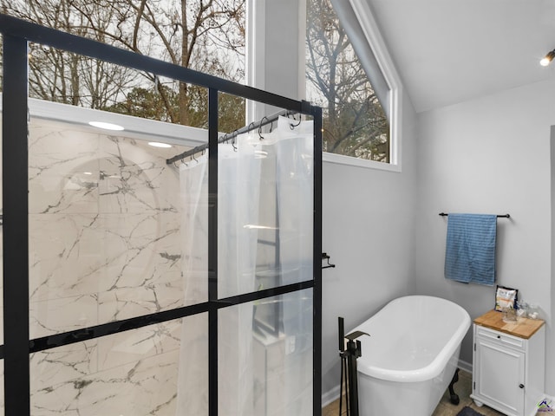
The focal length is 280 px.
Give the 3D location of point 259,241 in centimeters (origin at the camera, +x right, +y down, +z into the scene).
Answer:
(-7, 14, 113)

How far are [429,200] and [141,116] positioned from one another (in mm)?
2795

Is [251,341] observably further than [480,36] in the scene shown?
No

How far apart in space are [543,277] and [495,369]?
829 millimetres

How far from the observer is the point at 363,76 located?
2.65 metres

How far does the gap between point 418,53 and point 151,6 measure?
227 cm

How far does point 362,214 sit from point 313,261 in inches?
55.0

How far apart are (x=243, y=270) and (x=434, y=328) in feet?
7.50

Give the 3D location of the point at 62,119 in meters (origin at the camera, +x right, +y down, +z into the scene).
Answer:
(-0.72, -0.30, 0.94)

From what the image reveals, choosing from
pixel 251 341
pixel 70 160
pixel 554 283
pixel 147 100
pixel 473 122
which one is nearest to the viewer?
pixel 70 160

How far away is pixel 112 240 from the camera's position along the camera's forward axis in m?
0.92

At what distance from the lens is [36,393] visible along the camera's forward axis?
0.78m

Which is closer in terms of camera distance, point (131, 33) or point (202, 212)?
point (202, 212)

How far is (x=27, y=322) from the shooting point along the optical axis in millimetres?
677

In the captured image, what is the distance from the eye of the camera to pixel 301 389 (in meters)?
1.22

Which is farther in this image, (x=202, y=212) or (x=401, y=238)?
(x=401, y=238)

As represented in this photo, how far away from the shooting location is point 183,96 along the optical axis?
144 cm

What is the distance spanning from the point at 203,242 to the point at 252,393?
2.09 feet

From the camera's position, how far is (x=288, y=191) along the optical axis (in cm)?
122

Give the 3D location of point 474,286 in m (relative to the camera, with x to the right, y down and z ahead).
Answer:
(1.83, 0.73, 2.60)

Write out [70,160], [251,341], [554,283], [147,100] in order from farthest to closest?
[554,283], [147,100], [251,341], [70,160]

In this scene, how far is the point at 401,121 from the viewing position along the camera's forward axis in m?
2.82

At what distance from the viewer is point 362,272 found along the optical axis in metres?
2.49
